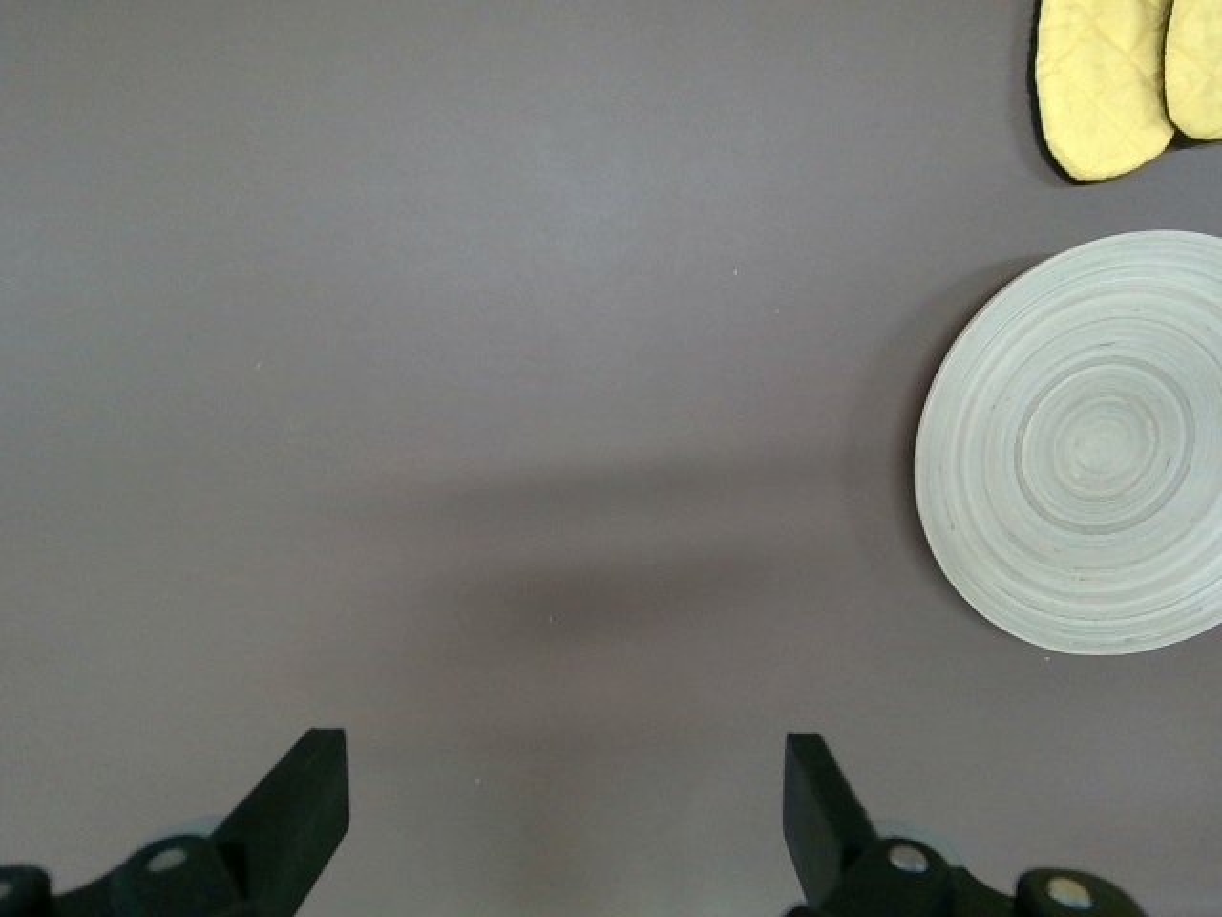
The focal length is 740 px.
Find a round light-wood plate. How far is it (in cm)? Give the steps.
Location: (1079, 446)
Endpoints: (1068, 251), (1068, 652)
Span in pixels = 652 − 251 = 401 px
Actual span ≈ 28.8 cm
Depth = focal length × actual span ÷ span in pixels = 740 × 28.8 ÷ 401 = 53.1 cm
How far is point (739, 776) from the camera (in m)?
0.591
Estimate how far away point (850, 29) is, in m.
0.486
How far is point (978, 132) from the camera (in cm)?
50.0
